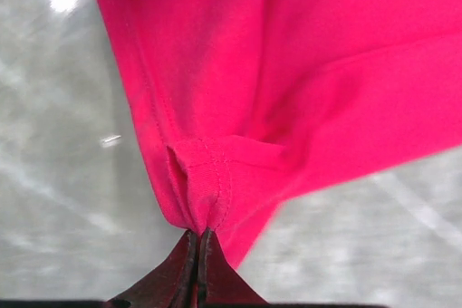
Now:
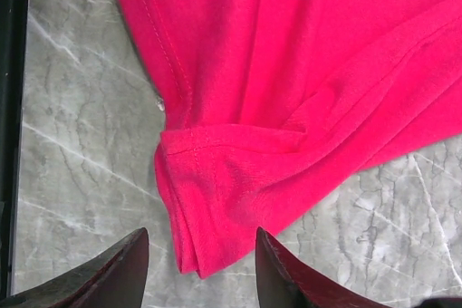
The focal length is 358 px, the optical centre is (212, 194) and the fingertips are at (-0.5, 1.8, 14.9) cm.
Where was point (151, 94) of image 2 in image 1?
[97, 132]
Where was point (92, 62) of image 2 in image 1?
[42, 98]
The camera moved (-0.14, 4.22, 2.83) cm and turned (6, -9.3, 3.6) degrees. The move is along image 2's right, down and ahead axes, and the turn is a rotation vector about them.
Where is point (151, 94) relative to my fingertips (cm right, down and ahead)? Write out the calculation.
In image 1: (97, 132)
Lens distortion: small
Corrected for the turn = (97, 132) rotated by (-6, 9.3, -3.6) degrees = (157, 177)
Parallax in y = 177 - 94 = 83 px
Pixels from centre = 177 - 194 = -17 px
Depth = (focal length · move down - pixels from centre · move ahead) / parallax = (358 · 4.22 - (-17) · 2.83) / 83 = (1510.76 - (-48.11)) / 83 = 1558.87 / 83 = 18.8 cm
Right of the camera = (x - centre x) · depth / focal length = (151 - 212) · 18.8 / 358 = -3.2 cm
Down from the camera = (y - centre y) · depth / focal length = (94 - 194) · 18.8 / 358 = -5.3 cm
Offset = (right, down, depth) - fingertips = (-3.2, -5.3, 18.8) - (-0.5, 1.8, 14.9) = (-2.7, -7.1, 3.9) cm
Between the fingers? no
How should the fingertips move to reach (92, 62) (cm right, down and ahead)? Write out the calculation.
In image 1: (42, 98)
Lens distortion: small
Corrected for the turn = (42, 98) rotated by (-6, 9.3, -3.6) degrees = (107, 150)
Parallax in y = 150 - 62 = 88 px
Pixels from centre = 150 - 194 = -44 px
Depth = (focal length · move down - pixels from centre · move ahead) / parallax = (358 · 4.22 - (-44) · 2.83) / 88 = (1510.76 - (-124.52)) / 88 = 1635.28 / 88 = 18.6 cm
Right of the camera ≈ -6.3 cm
Down from the camera ≈ -7.0 cm
Offset = (right, down, depth) - fingertips = (-6.3, -7.0, 18.6) - (-0.5, 1.8, 14.9) = (-5.8, -8.8, 3.7) cm
Between the fingers? no
